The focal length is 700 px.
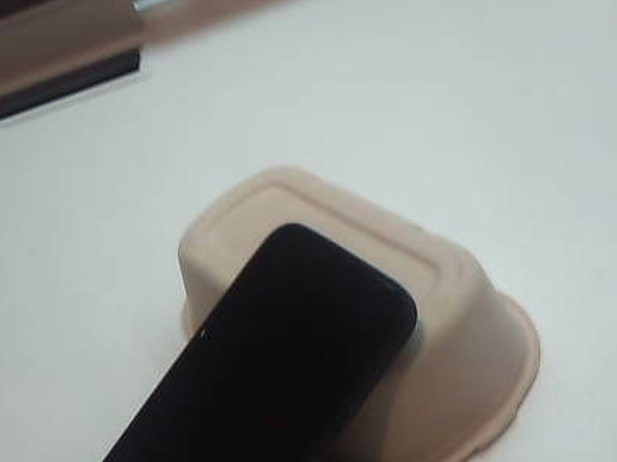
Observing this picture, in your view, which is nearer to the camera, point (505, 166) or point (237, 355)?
point (237, 355)

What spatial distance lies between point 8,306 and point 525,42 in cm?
38.8

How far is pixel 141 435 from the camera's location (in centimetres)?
28.1

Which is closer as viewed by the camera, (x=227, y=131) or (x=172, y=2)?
(x=227, y=131)

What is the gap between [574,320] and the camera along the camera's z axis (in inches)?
12.33

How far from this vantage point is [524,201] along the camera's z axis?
1.235 ft

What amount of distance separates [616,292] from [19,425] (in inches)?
11.94

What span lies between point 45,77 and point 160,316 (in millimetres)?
419

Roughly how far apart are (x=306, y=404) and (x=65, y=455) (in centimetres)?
15.7

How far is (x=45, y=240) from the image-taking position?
1.596 feet

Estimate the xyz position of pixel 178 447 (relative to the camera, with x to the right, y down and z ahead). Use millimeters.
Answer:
(-50, 84, 268)

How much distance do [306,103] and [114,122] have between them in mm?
177

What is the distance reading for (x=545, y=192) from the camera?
37.7 centimetres

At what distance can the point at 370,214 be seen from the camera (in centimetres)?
32.7

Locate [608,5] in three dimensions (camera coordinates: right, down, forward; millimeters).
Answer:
(207, -156, 491)

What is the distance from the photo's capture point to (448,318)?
26.9cm

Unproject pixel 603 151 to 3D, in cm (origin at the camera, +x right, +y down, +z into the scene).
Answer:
(16.1, -4.4, 38.7)

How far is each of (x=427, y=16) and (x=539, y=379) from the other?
35.1 cm

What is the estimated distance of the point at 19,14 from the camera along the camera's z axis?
2.260ft

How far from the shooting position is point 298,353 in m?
0.261

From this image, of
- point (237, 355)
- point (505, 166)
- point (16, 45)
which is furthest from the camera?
point (16, 45)

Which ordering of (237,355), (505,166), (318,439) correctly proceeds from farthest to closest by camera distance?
1. (505,166)
2. (237,355)
3. (318,439)
